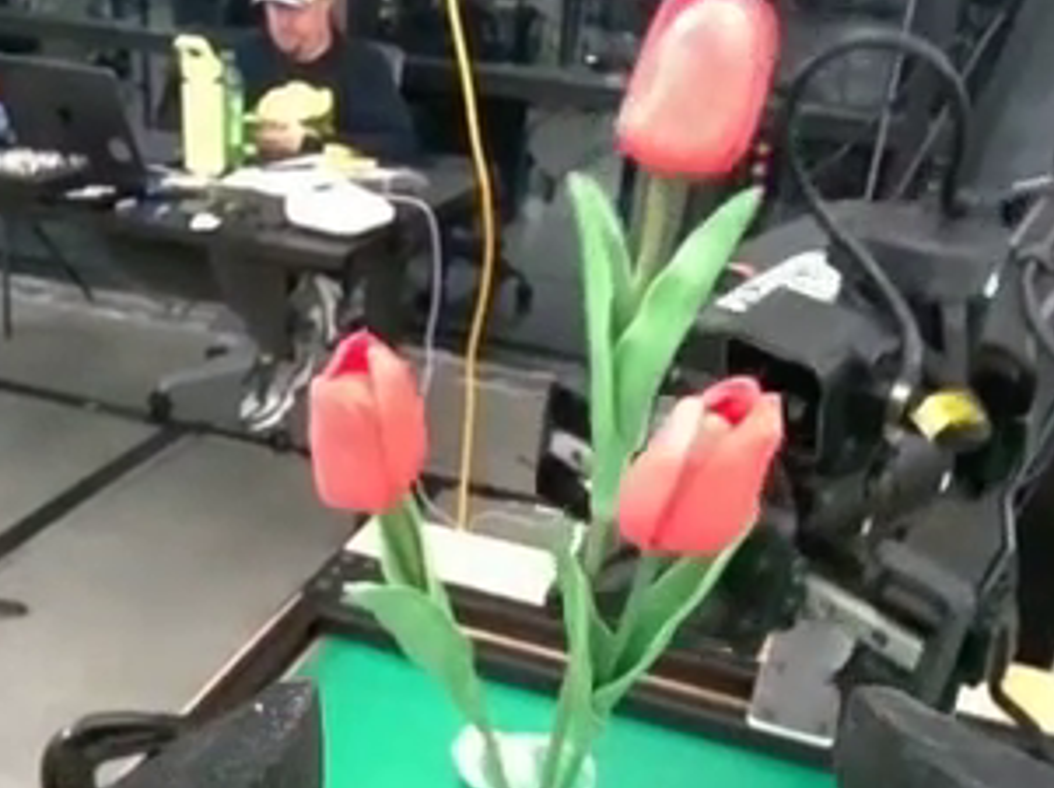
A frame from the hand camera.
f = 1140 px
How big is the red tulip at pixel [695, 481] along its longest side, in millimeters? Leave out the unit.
47
